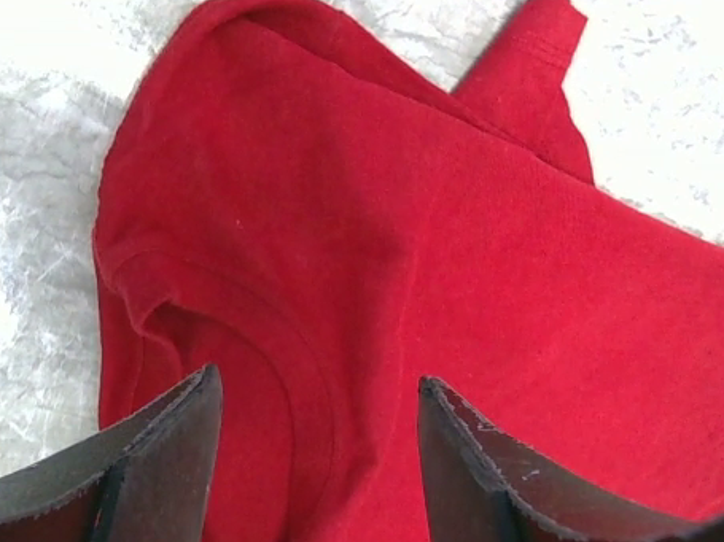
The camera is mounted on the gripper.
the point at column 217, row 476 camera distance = 10.8 inches
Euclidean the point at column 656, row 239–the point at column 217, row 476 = 9.8 inches
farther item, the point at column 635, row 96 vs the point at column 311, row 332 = the point at column 635, row 96
